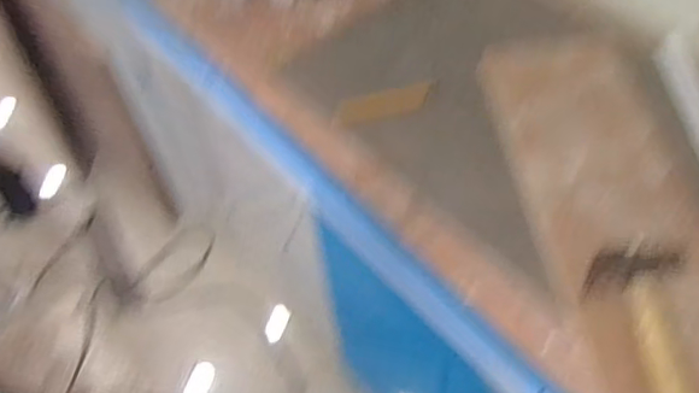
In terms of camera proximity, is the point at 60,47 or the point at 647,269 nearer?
the point at 647,269

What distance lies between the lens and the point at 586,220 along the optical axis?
858 mm

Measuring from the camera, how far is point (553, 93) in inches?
38.77

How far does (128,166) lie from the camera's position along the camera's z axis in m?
1.770

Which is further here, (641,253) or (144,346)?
(144,346)

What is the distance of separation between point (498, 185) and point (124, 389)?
42.93 inches

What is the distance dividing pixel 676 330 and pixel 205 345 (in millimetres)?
1228

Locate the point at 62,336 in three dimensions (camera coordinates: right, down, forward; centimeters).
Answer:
(-72.2, 35.3, 169.2)

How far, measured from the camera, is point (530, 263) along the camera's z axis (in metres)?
0.843

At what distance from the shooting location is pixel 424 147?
957 millimetres

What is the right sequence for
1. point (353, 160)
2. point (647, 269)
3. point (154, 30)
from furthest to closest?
point (154, 30) > point (353, 160) > point (647, 269)

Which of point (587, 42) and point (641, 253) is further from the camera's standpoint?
point (587, 42)

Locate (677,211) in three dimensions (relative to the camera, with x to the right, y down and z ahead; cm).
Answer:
(41.4, 1.9, 84.9)

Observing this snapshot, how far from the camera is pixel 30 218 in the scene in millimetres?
1908

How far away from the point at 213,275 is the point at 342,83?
37.00 inches

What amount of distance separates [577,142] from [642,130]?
0.094 meters

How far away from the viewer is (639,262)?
0.793 meters

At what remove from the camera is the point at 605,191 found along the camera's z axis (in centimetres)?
87.6

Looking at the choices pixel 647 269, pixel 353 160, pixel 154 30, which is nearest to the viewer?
pixel 647 269

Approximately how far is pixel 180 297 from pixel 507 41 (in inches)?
44.94

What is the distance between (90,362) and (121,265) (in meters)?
0.265

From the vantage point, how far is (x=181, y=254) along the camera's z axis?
6.033ft

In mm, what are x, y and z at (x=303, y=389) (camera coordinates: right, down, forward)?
(-110, 458, 1595)
